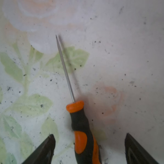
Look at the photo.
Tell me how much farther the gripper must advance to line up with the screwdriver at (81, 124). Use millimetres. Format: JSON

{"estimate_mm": 7}

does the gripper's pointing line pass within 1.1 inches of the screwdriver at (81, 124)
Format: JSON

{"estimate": true}

